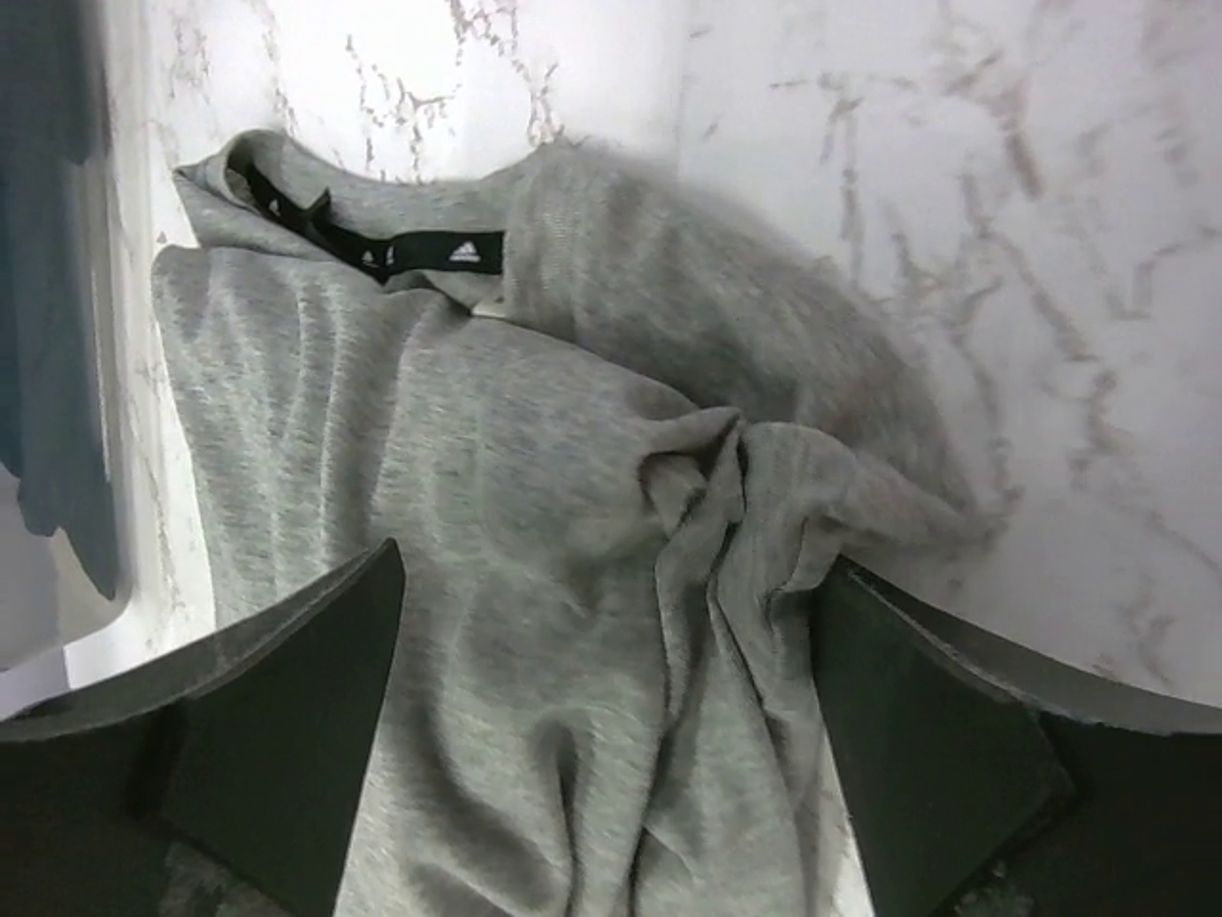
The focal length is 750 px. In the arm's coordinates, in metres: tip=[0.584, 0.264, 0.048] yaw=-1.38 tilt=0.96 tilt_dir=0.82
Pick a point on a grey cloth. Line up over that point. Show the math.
Grey cloth: pixel (617, 444)
Where the gripper would land: (597, 564)
Error right in the picture ≈ 0.016 m
Error up in the picture ≈ 0.026 m
Picture right, in the arm's axes = (cos(yaw), sin(yaw)) = (cos(-1.38), sin(-1.38)) = (0.190, -0.982)
Picture up, in the arm's axes = (-sin(yaw), cos(yaw)) = (0.982, 0.190)
Move = error right * picture right + error up * picture up = 0.016 * (0.190, -0.982) + 0.026 * (0.982, 0.190) = (0.029, -0.011) m
Goal = tip + move = (0.584, 0.264) + (0.029, -0.011) = (0.613, 0.253) m
Distance to move = sqrt(0.029^2 + (-0.011)^2) = 0.031 m
Lined up before the move (within 0.02 m)? 0.031 >= 0.02, so no
